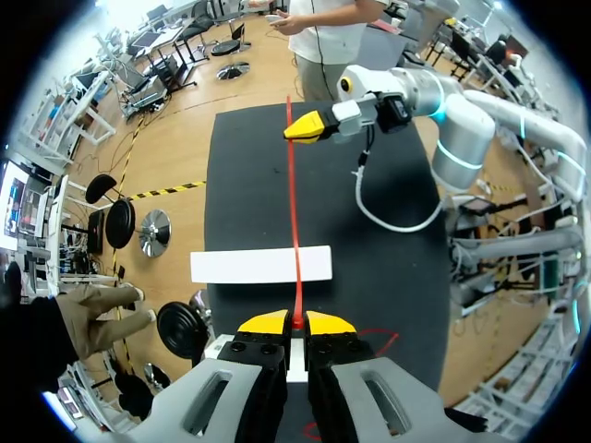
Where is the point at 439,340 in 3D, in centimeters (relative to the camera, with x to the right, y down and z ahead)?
(43.2, 35.0, 41.8)

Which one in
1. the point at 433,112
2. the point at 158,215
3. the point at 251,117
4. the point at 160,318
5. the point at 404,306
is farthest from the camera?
the point at 158,215

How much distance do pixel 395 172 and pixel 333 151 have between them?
0.624ft

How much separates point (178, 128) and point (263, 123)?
1492 millimetres

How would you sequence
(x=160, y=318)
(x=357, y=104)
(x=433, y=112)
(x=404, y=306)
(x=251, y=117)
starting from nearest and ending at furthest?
1. (x=357, y=104)
2. (x=433, y=112)
3. (x=404, y=306)
4. (x=251, y=117)
5. (x=160, y=318)

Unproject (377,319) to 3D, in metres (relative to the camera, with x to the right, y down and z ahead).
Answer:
(0.199, 0.237, 0.437)

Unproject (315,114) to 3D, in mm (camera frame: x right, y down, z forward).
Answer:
(19, -137, 209)

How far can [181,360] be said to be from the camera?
1.079m

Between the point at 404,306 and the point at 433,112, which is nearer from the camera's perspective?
the point at 433,112

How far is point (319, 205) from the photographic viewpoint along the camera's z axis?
48.6cm

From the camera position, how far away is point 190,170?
1.330m

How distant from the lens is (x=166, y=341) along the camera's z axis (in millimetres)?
725

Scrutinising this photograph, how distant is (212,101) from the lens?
1458 mm

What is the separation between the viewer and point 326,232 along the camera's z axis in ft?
1.557

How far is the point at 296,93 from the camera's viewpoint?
145.0 centimetres

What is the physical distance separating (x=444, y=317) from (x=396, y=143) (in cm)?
56.8

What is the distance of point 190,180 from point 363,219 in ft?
4.442

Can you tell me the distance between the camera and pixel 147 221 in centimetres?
124.5

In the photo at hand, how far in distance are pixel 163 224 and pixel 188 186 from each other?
0.357 metres

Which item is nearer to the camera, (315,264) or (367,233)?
(315,264)

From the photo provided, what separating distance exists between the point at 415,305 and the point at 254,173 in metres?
0.569

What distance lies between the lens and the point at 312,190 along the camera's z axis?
1.613 ft

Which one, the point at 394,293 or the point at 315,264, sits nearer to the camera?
the point at 315,264
